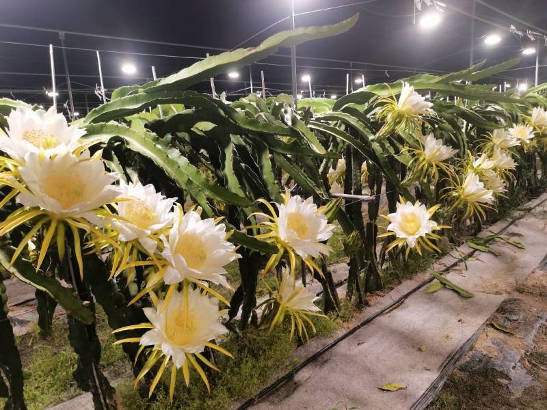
- teleop here, will the white flower center at x=65, y=188 fit between the pads at 40 mm open? Yes or no?
= No.
- Please estimate how far the plant leaf at x=452, y=285 lies from the white flower at x=67, y=184. Give it in mm. Digits only.
= 1795
